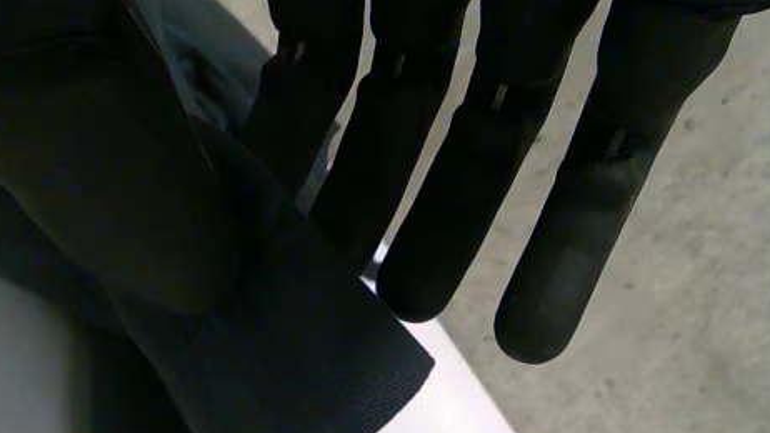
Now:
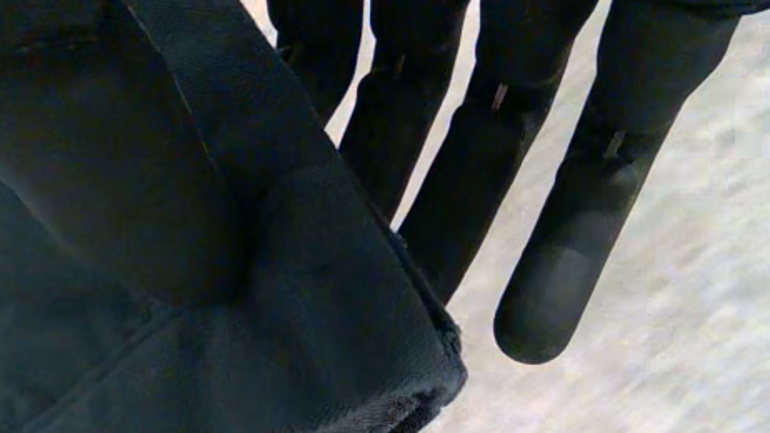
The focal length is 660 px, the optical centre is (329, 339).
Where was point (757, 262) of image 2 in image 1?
out of view
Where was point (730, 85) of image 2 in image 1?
out of view
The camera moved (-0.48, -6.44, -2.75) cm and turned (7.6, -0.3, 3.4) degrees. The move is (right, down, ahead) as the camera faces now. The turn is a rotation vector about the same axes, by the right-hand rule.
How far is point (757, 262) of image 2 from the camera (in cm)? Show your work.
In image 1: out of view, so can't triangulate
Depth by eye ≈ 50.2 cm
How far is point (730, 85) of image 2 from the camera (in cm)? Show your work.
In image 1: out of view, so can't triangulate
Depth by eye ≈ 51.3 cm
